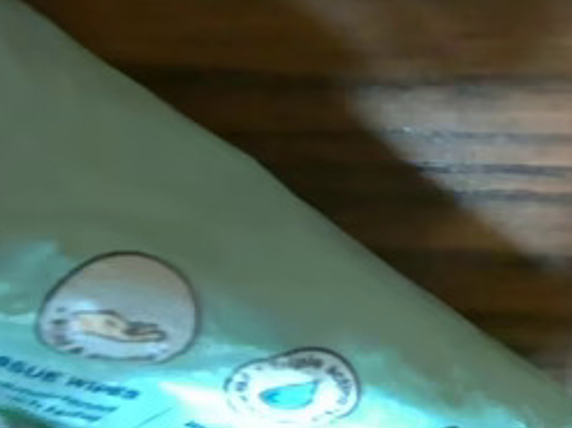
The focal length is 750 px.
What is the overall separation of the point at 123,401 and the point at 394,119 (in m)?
0.041

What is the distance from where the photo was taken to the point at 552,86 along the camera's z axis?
0.076 meters

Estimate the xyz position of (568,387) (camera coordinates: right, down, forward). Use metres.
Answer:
(0.039, 0.024, 0.102)

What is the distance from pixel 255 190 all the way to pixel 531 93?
1.19 inches

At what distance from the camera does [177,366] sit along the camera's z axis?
7.6 centimetres

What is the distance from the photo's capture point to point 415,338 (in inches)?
3.05

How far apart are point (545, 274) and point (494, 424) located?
0.065 feet

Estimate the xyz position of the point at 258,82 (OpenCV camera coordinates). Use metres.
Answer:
(-0.003, -0.014, 0.079)

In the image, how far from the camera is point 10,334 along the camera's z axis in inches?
2.86

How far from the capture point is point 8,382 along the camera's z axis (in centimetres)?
7.8

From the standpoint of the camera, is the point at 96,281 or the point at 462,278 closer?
the point at 96,281

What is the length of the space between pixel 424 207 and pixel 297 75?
0.022 meters

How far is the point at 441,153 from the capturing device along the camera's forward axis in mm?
82

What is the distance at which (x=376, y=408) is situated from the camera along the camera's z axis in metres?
0.079

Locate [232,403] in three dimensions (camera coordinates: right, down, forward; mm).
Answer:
(-5, 20, 79)

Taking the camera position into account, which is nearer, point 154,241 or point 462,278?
point 154,241

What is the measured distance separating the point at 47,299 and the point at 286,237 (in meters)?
0.023

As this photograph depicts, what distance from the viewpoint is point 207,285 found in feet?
0.238

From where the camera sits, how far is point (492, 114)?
3.08 inches
